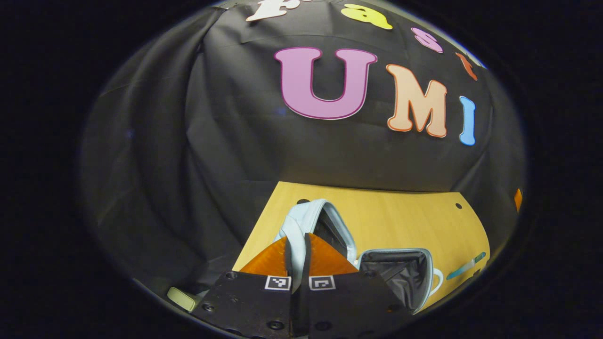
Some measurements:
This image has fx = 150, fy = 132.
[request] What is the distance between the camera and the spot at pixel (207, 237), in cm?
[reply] That's 66.0cm.
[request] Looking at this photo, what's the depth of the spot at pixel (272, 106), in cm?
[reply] The spot at pixel (272, 106) sits about 48.6cm away.
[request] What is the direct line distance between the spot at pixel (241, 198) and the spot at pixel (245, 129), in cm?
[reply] I'd say 41.7cm.
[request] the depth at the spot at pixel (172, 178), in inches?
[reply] It's about 17.7in away.
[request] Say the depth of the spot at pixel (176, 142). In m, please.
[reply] I'd estimate 0.442m.
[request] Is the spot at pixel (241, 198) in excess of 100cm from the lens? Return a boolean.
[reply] False
